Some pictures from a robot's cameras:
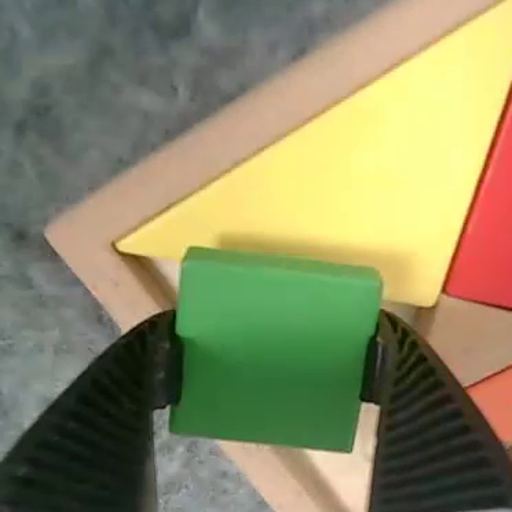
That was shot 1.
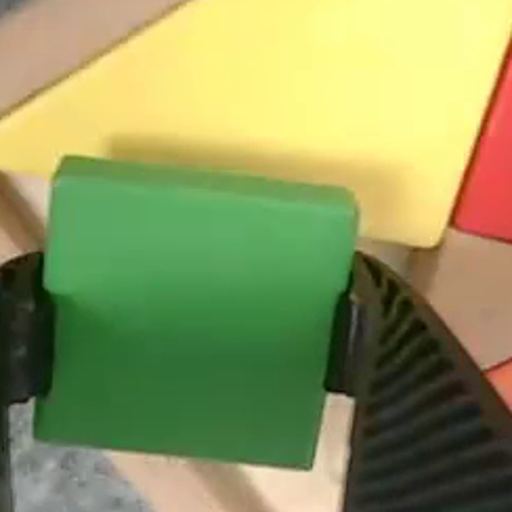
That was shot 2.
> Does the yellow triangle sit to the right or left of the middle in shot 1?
right
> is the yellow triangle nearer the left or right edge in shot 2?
right
